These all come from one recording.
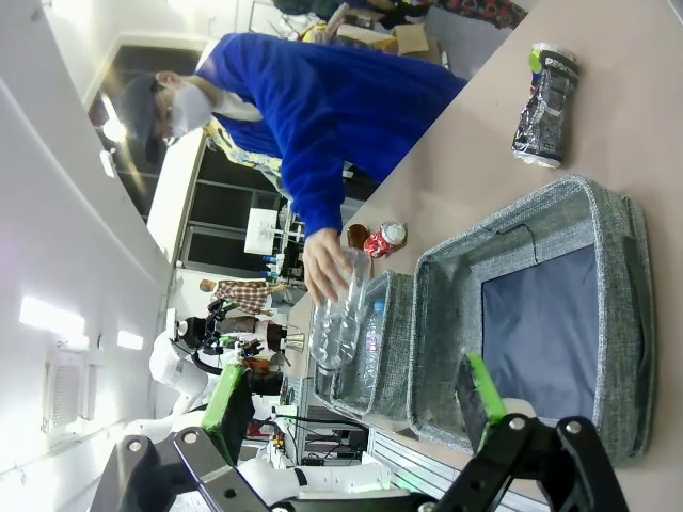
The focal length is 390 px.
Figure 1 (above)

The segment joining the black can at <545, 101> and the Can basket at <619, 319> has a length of 23.3 cm.
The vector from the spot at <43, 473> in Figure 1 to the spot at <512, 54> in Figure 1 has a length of 318.3 cm.
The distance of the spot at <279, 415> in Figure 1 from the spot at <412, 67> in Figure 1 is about 213.8 cm.
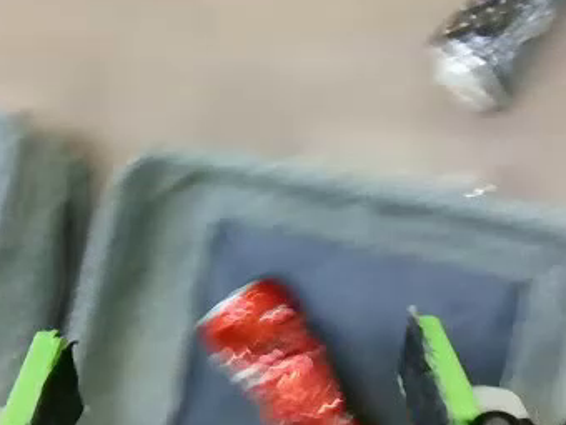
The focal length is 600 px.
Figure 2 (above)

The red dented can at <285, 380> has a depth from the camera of 33.5 cm.
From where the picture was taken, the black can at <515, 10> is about 31.3 cm away.
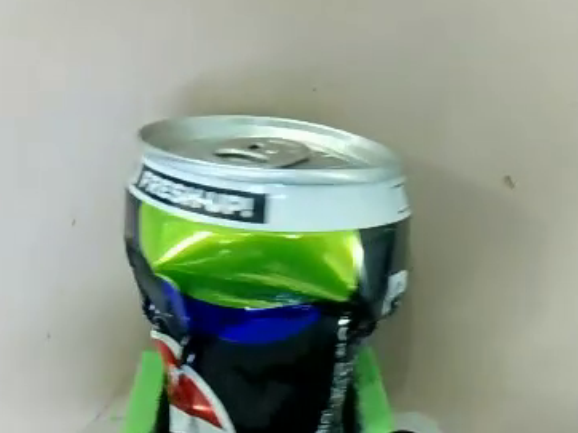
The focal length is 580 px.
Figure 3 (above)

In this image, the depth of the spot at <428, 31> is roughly 13.8 cm.
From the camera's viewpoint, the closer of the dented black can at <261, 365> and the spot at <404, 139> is the dented black can at <261, 365>.
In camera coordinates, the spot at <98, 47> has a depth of 13.4 cm.
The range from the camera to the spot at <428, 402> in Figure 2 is 11.8 cm.
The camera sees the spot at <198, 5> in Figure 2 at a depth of 41.5 cm.
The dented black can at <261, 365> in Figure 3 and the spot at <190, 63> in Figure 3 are 7.4 cm apart.
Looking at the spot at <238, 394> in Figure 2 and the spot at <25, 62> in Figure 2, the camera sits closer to the spot at <238, 394> in Figure 2.
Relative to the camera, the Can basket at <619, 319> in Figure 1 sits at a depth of 21.7 cm.
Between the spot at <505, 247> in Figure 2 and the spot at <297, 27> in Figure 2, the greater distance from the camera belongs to the spot at <297, 27> in Figure 2.
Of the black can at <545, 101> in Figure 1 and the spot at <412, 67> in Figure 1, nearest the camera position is the black can at <545, 101> in Figure 1.
